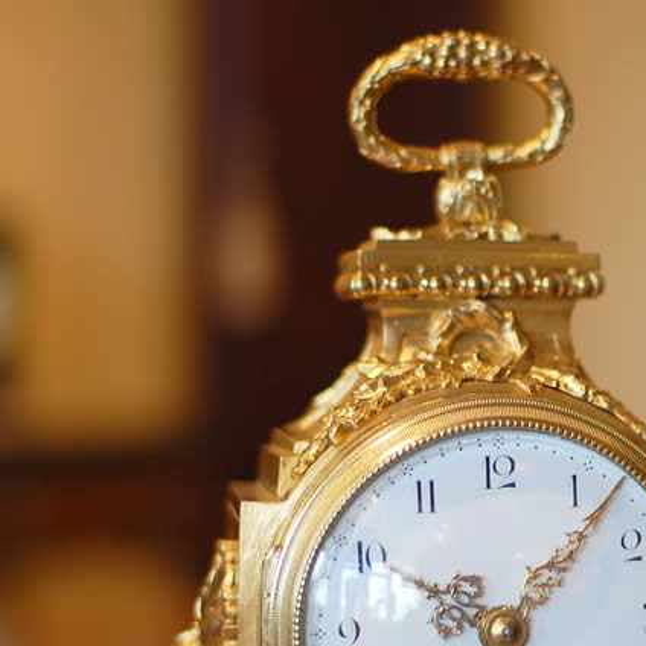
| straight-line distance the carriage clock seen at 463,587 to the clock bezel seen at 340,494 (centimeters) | 3.2 |
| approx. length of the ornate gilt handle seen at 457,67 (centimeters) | 4.9 |
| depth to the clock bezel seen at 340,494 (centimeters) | 52.0 |
